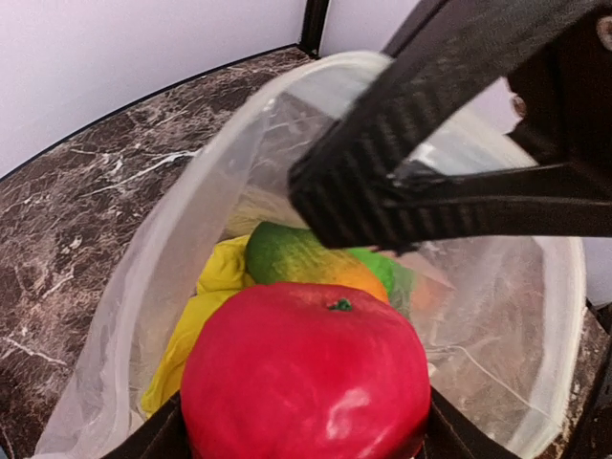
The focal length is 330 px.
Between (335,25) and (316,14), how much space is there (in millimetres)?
41

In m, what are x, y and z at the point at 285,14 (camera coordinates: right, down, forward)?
(-0.022, -0.383, 0.496)

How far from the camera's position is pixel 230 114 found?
16.25 inches

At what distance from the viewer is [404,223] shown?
57mm

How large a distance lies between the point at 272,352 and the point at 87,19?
443mm

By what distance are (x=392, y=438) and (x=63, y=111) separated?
1.635ft

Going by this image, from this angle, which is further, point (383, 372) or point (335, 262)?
point (335, 262)

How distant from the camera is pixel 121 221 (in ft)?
1.018

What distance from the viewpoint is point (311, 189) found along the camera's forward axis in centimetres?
5.5

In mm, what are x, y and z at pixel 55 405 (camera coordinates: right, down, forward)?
(-215, 155, 207)

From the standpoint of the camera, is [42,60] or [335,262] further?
[42,60]

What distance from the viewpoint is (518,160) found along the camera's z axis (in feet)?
0.179

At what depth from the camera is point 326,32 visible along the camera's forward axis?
0.538 m

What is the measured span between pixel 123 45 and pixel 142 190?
0.711 feet

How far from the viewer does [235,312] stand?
8.1cm

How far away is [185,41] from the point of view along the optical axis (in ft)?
1.365

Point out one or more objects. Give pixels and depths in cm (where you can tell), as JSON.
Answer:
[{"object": "zip-top bag", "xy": [134, 296]}, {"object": "red apple", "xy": [306, 373], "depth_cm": 6.2}]

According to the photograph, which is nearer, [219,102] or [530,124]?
[530,124]
